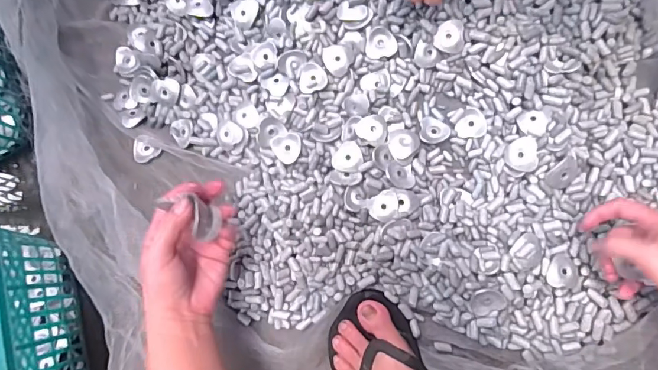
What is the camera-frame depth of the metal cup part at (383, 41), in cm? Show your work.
Edge pixels: (364, 46), (398, 46)
Actual span across the line of sight ≈ 3.8 cm
Span in the image = 398 - 364 = 34 px
Focal length ≈ 460 px
Distance from the camera = focal length × actual span / span in the image = 460 × 3.8 / 34 = 51.4 cm
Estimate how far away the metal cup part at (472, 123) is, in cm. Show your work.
Edge pixels: (454, 126), (487, 126)
Actual span across the line of sight ≈ 3.7 cm
Span in the image = 487 - 454 = 33 px
Distance from the camera = focal length × actual span / span in the image = 460 × 3.7 / 33 = 51.6 cm
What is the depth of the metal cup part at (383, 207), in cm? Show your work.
Edge pixels: (384, 189), (384, 222)
Actual span across the line of sight ≈ 3.5 cm
Span in the image = 222 - 189 = 33 px
Distance from the camera = focal length × actual span / span in the image = 460 × 3.5 / 33 = 48.8 cm
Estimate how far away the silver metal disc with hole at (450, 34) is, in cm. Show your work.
Edge pixels: (450, 19), (450, 54)
Actual span across the line of sight ≈ 3.8 cm
Span in the image = 54 - 19 = 35 px
Distance from the camera = focal length × actual span / span in the image = 460 × 3.8 / 35 = 49.9 cm
